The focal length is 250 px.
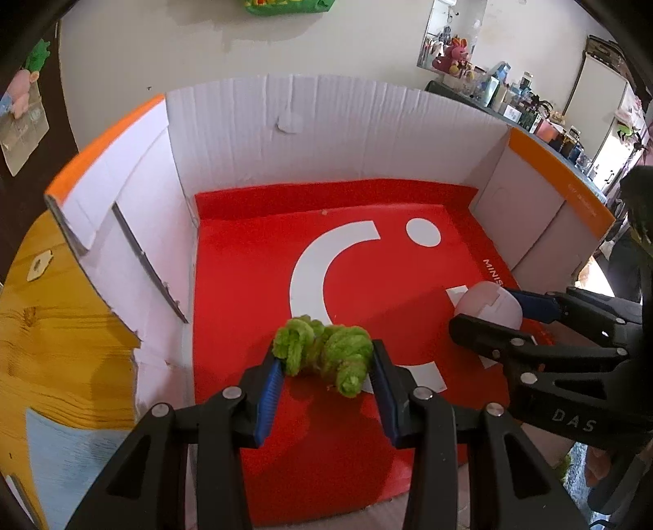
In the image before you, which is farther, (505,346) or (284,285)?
(284,285)

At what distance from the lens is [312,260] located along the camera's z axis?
0.167 metres

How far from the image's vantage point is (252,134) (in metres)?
0.134

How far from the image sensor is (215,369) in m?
0.118

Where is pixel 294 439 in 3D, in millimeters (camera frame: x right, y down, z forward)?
(-16, 76, 103)

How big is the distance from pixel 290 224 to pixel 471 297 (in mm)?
137

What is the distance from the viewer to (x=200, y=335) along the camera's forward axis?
12.8 centimetres

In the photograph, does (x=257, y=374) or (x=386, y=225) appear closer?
(x=257, y=374)

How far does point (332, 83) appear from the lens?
12.0cm

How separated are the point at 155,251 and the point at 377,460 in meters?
0.148

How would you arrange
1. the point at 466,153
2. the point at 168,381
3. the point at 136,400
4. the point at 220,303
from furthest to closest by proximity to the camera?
1. the point at 466,153
2. the point at 220,303
3. the point at 168,381
4. the point at 136,400

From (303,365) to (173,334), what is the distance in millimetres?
73

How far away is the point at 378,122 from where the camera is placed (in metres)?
0.147

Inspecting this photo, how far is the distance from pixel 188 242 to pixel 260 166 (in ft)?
0.234

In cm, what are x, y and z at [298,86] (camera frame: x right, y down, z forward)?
(-1.7, -11.9, 11.7)

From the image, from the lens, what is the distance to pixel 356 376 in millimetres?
86

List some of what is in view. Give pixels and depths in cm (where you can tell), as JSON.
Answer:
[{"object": "wooden table", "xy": [53, 338]}, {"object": "dark cluttered side table", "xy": [530, 118]}, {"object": "fuzzy green scrunchie", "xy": [322, 354], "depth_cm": 9.9}, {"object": "open cardboard box", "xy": [335, 135], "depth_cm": 15.0}, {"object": "pale lilac earbud case", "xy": [487, 301], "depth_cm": 13.1}]

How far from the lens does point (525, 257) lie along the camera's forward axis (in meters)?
0.174
